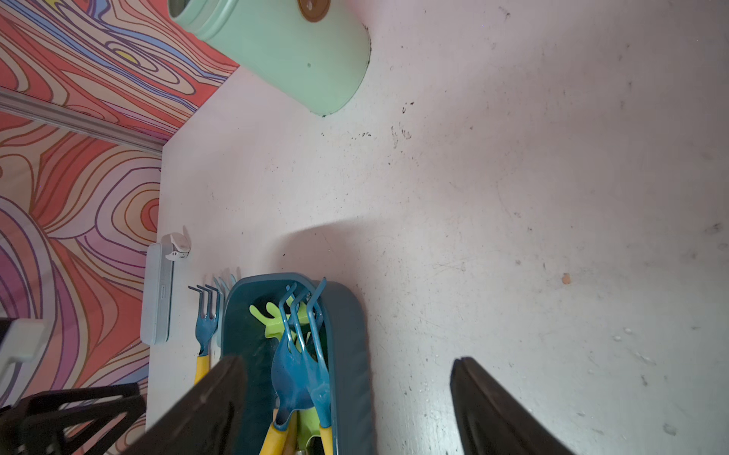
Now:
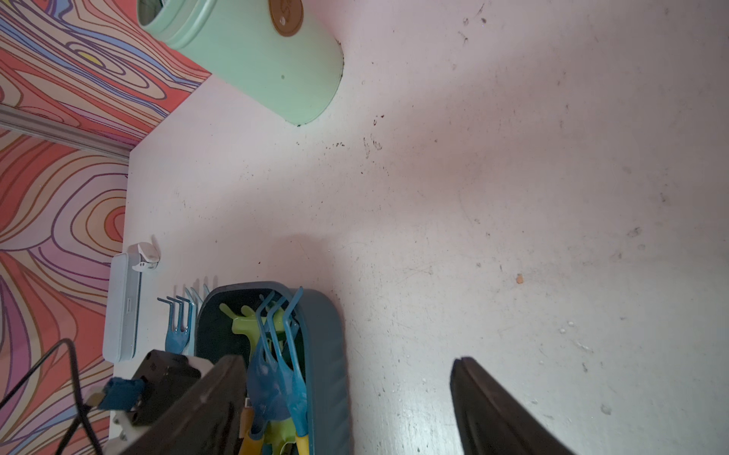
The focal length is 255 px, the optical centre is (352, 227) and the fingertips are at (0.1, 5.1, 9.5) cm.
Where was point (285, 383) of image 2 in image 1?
[308, 373]
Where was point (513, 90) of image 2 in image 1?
[562, 69]
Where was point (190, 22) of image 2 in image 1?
[218, 12]
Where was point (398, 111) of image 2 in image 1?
[430, 97]
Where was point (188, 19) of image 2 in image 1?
[216, 8]
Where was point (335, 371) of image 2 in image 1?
[358, 365]
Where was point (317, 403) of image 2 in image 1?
[340, 395]
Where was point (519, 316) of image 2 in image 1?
[565, 319]
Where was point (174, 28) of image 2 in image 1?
[203, 18]
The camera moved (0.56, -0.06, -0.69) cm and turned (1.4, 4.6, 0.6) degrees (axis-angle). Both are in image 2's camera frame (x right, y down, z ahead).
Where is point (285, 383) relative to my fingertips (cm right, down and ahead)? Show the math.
Same point in image 1: (308, 373)
Lens distortion: small
Corrected for the turn = (308, 373) rotated by (-1.4, -4.6, -0.6) degrees = (287, 385)
Disparity in x = 287 - 285 = 2 px, too small to triangulate
Depth by eye ≈ 22.7 cm
Right of the camera ≈ -6.0 cm
Down from the camera ≈ 12.9 cm
From the fingertips = (right, down, depth) - fingertips = (-6.0, 12.9, 22.7) - (0.1, 5.1, 9.5) = (-6.1, 7.8, 13.2) cm
Would closing now pinch that exact spot? no
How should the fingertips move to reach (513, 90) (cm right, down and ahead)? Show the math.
Same point in image 1: (562, 69)
Lens distortion: small
Corrected for the turn = (562, 69) rotated by (-1.4, -4.6, -0.6) degrees = (526, 84)
Disparity in x = 526 - 513 = 13 px
Pixels from centre = 526 - 352 = 174 px
Depth = (focal length × move right - pixels from centre × move ahead) / disparity = (255 × 0.56 - 174 × (-0.69)) / 13 = (142.8 - (-120.06)) / 13 = 262.86 / 13 = 20.2 cm
Right of the camera ≈ 12.8 cm
Down from the camera ≈ -10.1 cm
From the fingertips = (right, down, depth) - fingertips = (12.8, -10.1, 20.2) - (0.1, 5.1, 9.5) = (12.7, -15.2, 10.7) cm
Would closing now pinch that exact spot? no
